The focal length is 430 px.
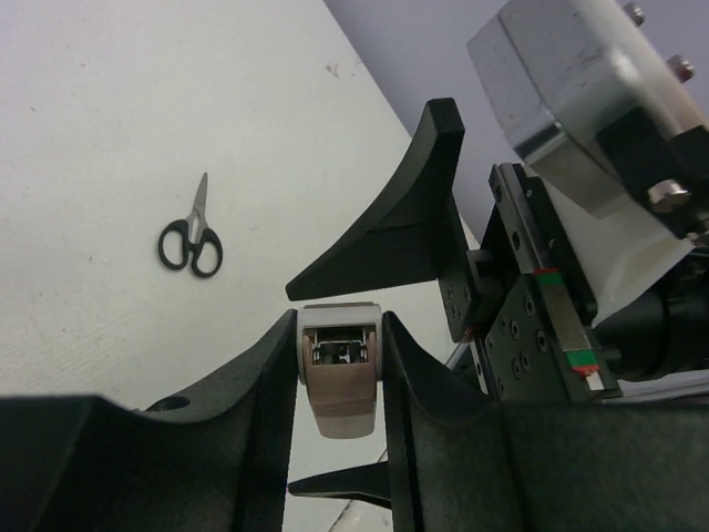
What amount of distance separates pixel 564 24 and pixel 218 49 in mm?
538

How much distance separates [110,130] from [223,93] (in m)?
0.15

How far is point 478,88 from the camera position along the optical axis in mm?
699

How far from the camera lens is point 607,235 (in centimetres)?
10.2

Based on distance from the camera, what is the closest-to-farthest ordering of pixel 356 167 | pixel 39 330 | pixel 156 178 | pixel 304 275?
pixel 304 275, pixel 39 330, pixel 156 178, pixel 356 167

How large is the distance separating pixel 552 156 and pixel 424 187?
93 millimetres

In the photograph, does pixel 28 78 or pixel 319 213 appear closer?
pixel 28 78

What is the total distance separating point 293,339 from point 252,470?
51 mm

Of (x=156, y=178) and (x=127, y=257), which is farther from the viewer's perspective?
(x=156, y=178)

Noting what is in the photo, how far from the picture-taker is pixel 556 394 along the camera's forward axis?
0.349ft

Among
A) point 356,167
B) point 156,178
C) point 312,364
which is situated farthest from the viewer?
point 356,167

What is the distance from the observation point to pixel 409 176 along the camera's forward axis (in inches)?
6.70

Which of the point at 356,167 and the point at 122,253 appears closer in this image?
the point at 122,253

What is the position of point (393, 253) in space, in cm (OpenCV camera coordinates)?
(1.5, -0.7, 20.4)

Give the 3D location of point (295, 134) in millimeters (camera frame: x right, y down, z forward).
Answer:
(-85, -173, 557)

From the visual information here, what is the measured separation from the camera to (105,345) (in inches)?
12.80

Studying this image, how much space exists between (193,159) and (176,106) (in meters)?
0.06

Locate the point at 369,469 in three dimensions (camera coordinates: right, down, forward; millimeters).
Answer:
(3, 70, 151)

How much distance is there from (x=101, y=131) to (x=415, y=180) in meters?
0.35

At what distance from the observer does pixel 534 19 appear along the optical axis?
3.41 inches

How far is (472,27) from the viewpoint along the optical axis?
2.191ft

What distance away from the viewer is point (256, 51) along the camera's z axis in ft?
1.86

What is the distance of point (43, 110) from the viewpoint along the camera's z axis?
0.36m
